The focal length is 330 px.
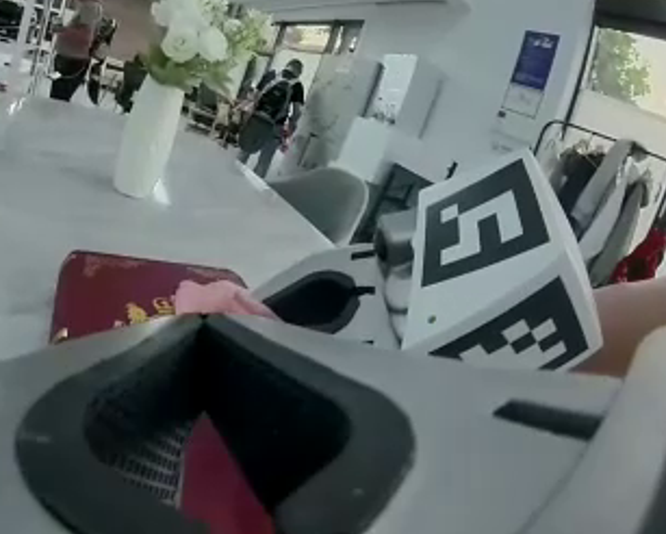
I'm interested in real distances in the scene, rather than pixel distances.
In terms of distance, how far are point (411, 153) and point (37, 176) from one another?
3.113m

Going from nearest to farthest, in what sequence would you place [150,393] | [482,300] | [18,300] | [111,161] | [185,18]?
[150,393] → [482,300] → [18,300] → [185,18] → [111,161]

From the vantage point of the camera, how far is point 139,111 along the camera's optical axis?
0.348m

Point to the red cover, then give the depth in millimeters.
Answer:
[129, 294], 215 millimeters

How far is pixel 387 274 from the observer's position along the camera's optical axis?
0.186m

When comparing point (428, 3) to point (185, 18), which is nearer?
point (185, 18)

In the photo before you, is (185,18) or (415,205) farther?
(415,205)

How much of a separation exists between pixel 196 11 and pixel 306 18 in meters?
4.755

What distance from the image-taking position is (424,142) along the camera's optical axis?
10.144ft

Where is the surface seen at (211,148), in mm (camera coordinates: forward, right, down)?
(842, -329, -325)

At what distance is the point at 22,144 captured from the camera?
33.9 cm

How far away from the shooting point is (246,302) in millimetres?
197

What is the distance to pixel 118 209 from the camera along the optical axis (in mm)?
363

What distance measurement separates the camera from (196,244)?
1.322ft

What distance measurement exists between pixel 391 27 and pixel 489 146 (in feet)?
5.865

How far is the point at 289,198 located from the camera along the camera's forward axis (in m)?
1.046

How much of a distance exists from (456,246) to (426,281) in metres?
0.019

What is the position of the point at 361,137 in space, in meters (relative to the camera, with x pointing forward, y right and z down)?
(3.010, 0.311, -1.157)
